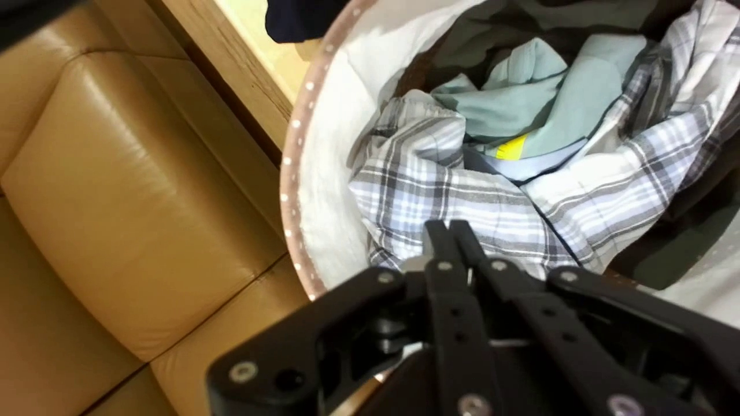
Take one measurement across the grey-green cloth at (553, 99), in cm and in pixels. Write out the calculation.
Actual span ≈ 9.3 cm
Edge pixels: (527, 43), (574, 142)
Span in the image = √((574 − 527)² + (142 − 43)²) = 110 px
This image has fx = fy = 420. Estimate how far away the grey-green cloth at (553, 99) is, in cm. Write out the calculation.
Depth = focal length × actual span ÷ span in the image = 420 × 9.3 ÷ 110 = 35.5 cm
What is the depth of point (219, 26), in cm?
123.5
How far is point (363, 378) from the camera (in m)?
0.115
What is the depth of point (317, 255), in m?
0.328
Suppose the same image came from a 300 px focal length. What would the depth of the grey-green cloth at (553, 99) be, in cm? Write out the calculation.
Depth = focal length × actual span ÷ span in the image = 300 × 9.3 ÷ 110 = 25.4 cm
